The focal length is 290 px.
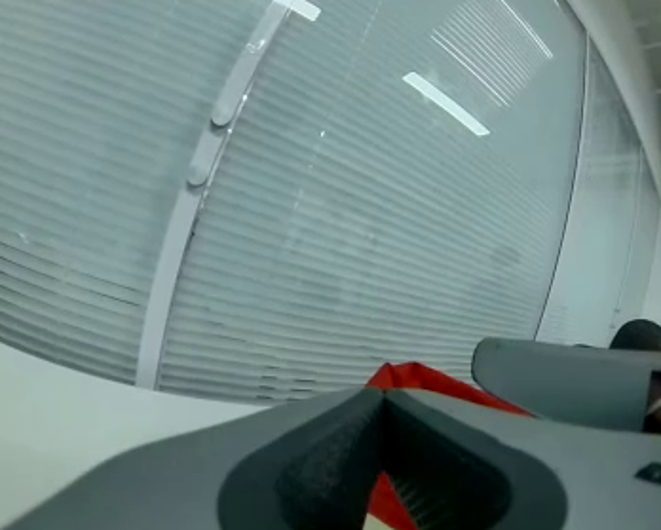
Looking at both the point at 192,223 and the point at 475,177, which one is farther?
the point at 475,177

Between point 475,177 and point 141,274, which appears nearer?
point 141,274

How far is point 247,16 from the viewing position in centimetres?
36.7

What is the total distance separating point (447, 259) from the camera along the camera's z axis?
0.59 meters

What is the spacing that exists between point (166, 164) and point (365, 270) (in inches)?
14.49

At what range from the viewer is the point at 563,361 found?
0.14 meters

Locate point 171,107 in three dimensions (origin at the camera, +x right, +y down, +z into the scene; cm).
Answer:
(-23.8, -22.3, 36.6)

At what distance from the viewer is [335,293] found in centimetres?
50.9

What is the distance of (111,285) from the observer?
1.256 feet

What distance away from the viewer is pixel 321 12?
401 millimetres

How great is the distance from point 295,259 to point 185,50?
1.218 ft

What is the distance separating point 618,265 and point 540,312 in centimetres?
91.8

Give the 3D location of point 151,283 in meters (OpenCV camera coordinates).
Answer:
(-0.267, 0.031, 0.404)

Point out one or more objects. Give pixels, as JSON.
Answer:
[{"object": "red fabric bag", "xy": [424, 382]}]

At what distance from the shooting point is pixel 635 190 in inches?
43.83

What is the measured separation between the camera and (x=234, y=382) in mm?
469

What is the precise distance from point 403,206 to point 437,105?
235mm
